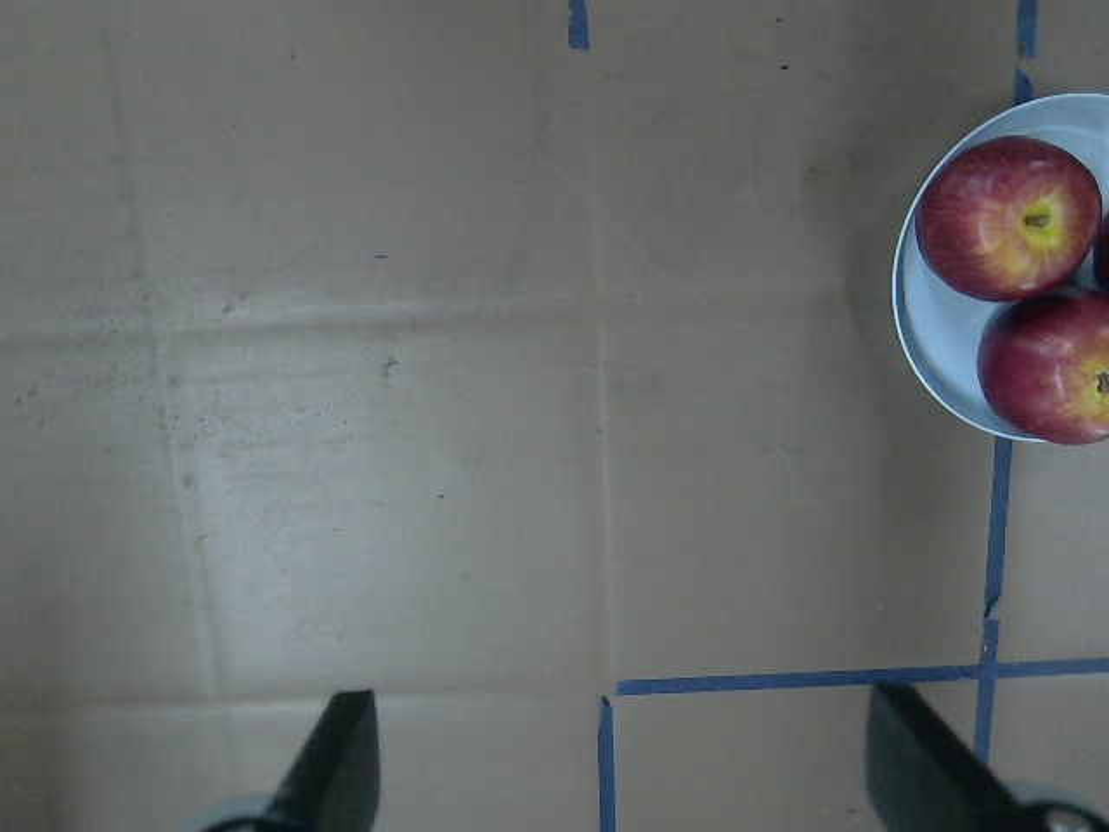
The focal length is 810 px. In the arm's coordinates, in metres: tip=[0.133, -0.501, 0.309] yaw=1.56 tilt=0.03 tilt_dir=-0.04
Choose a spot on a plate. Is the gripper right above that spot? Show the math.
Plate: at (941, 321)
Going straight down, the gripper lands at: (583, 447)
Gap right in the picture ≈ 0.197 m
Gap up in the picture ≈ 0.066 m
Picture right, in the arm's axes = (cos(yaw), sin(yaw)) = (cos(1.56), sin(1.56)) = (0.011, 1.000)
Picture up, in the arm's axes = (-sin(yaw), cos(yaw)) = (-1.000, 0.011)
Move = gap right * picture right + gap up * picture up = 0.197 * (0.011, 1.000) + 0.066 * (-1.000, 0.011) = (-0.064, 0.198) m
New position = tip + move = (0.133, -0.501) + (-0.064, 0.198) = (0.069, -0.303) m
Length of the move = sqrt((-0.064)^2 + 0.198^2) = 0.208 m
Lined up (within 0.02 m)? 0.208 >= 0.02, so no
